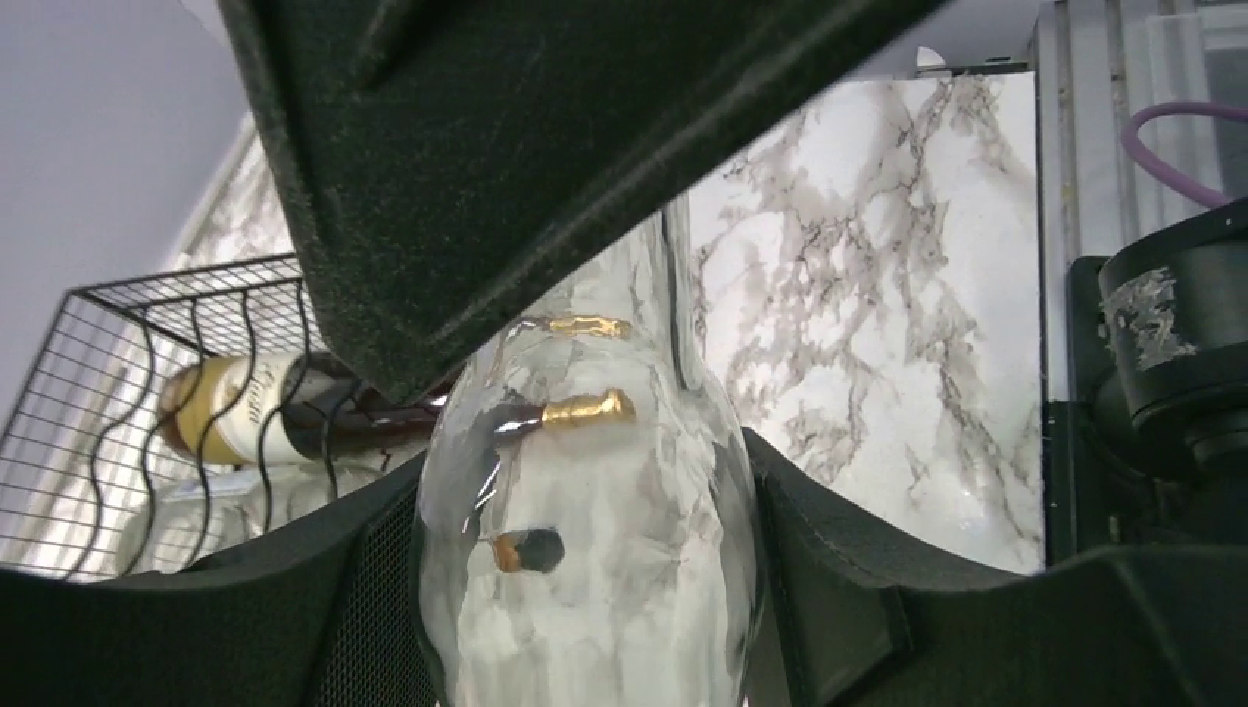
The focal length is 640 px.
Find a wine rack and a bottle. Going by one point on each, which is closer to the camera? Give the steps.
Wine rack: pixel (89, 464), depth ≈ 52.6 cm
Bottle: pixel (222, 396), depth ≈ 39.8 cm
Comparison: 39.8 < 52.6
Answer: bottle
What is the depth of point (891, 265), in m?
0.401
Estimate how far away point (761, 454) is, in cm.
12.3
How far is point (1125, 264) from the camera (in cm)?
24.3
